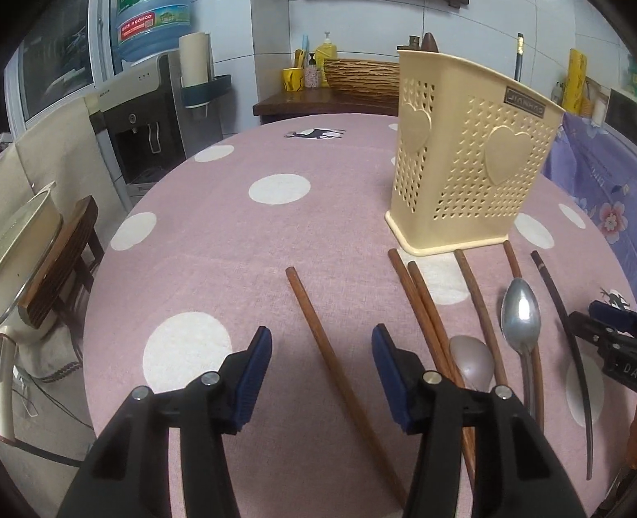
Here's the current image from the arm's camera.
Seen from the camera, the translucent spoon at (470, 359) lies at a depth of 12.8 centimeters.
The cream perforated utensil holder at (472, 163) lies at roughly 13.7 centimeters from the camera.
The translucent spoon at (470, 359) lies at a distance from the point at (140, 292) of about 25.8 centimeters.
Between the single brown chopstick at (322, 339) and the point at (351, 187), the one more in the foreground is the single brown chopstick at (322, 339).
A string stretched from the cream perforated utensil holder at (472, 163) to the single brown chopstick at (322, 339) would measure 15.3 centimeters.
Measured from the camera, the metal spoon at (519, 314) is 13.3 centimeters away.
